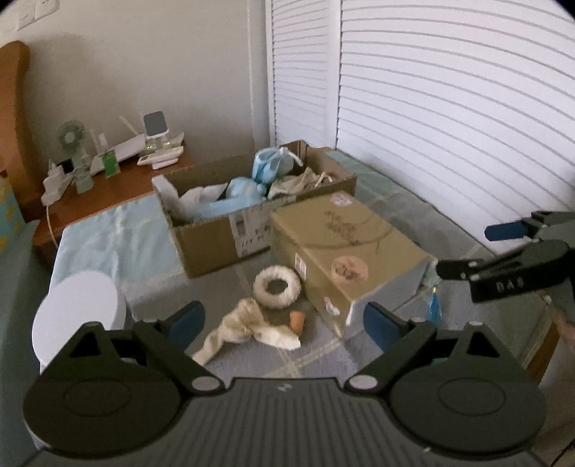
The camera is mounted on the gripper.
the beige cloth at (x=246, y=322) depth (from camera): 21.1 cm.
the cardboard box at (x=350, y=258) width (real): 10.1 cm.
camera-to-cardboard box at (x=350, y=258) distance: 21.0 cm.
